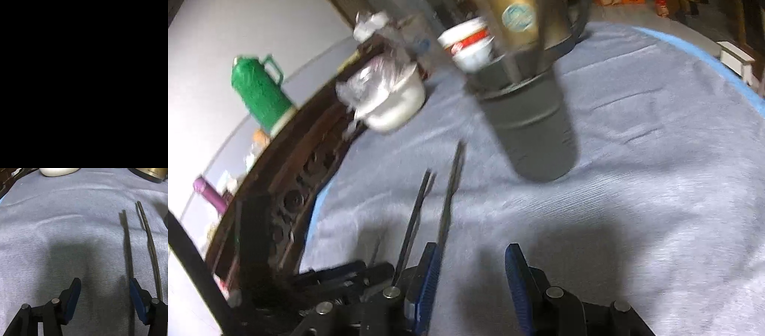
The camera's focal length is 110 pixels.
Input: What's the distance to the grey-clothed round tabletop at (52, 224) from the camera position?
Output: 180mm
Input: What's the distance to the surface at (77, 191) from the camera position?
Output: 229mm
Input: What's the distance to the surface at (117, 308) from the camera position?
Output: 118mm
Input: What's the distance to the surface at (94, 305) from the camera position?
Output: 122mm
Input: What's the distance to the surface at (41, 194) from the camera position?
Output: 232mm
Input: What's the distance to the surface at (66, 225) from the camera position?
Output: 177mm
